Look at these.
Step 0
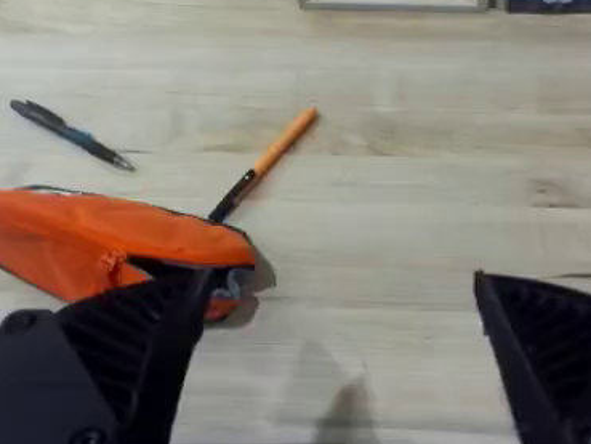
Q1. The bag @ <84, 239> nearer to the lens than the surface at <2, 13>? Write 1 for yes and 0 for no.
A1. 1

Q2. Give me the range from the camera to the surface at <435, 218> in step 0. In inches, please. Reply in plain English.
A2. I'd estimate 19 in.

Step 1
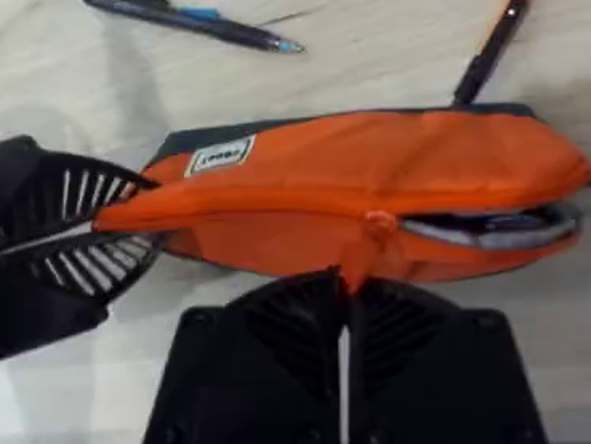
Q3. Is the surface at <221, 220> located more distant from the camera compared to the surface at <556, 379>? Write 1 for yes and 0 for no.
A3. 0

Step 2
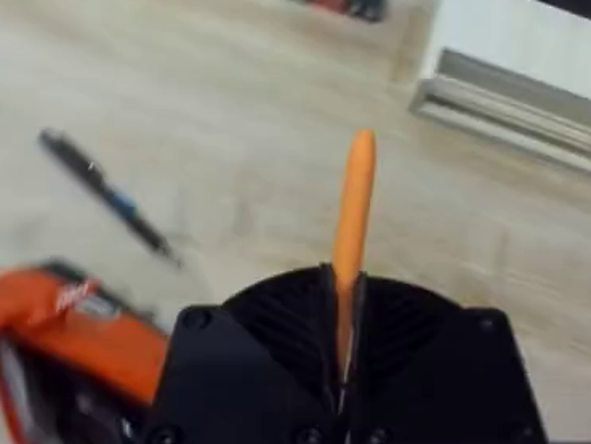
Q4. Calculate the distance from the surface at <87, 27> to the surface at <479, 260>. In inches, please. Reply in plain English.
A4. It's about 15 in.

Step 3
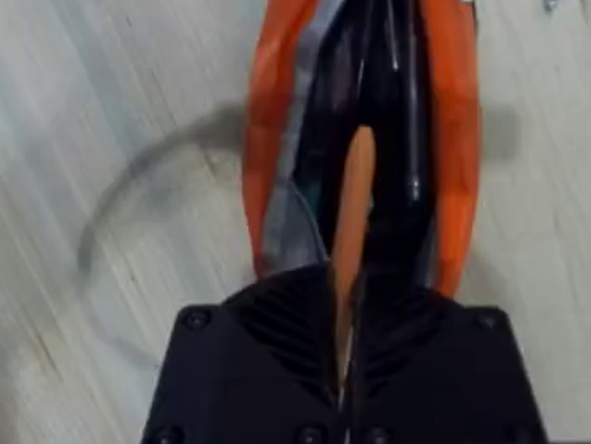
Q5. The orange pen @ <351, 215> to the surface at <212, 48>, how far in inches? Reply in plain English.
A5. Close to 6 in.

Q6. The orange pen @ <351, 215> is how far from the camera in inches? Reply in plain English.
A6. About 8 in.

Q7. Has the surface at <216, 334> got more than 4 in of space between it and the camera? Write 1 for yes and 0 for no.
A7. 1

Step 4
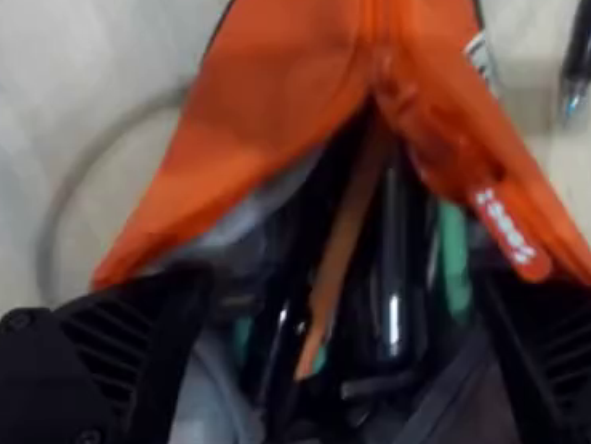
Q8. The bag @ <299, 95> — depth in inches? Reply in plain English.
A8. 7 in.

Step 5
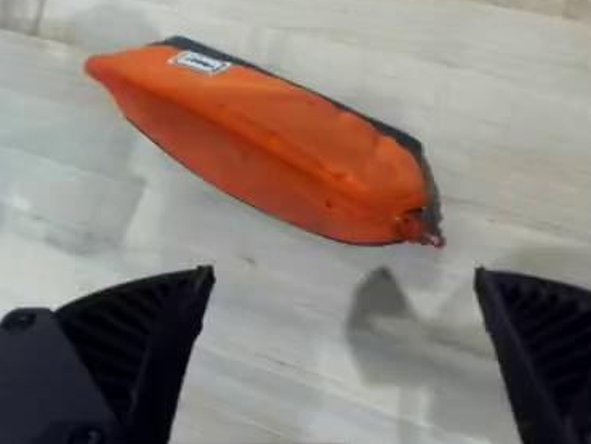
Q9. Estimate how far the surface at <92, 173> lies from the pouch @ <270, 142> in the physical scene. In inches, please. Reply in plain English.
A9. About 8 in apart.

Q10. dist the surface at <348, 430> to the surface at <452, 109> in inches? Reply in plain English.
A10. Somewhere around 9 in.

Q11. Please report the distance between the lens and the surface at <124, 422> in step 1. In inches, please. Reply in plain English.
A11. 15 in from the camera.

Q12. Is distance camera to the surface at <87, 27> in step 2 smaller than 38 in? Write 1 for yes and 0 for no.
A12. 1

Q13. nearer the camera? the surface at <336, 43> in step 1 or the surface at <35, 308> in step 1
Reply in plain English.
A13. The nearer one is the surface at <35, 308> in step 1.

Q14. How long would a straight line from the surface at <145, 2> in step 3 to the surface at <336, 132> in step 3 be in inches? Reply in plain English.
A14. Best guess: 5 in.

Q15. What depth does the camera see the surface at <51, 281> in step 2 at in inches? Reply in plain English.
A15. 14 in, roughly.

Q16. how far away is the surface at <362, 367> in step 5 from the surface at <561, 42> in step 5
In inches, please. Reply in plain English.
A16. Looks like 10 in.

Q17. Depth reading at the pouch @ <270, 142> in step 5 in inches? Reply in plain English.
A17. Its depth is about 13 in.

